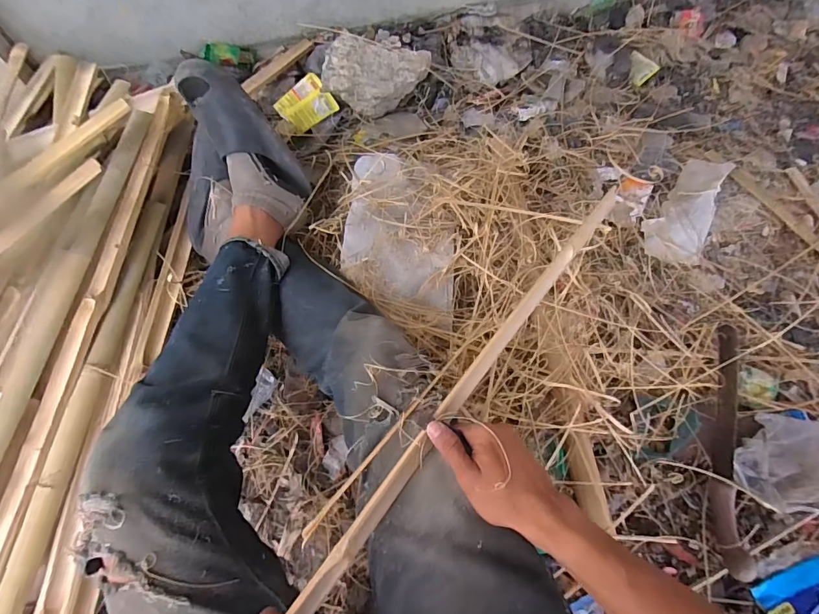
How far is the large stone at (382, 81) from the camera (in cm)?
96.7
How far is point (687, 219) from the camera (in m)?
0.844
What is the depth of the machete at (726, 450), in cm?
68.2
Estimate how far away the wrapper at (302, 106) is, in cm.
98.7
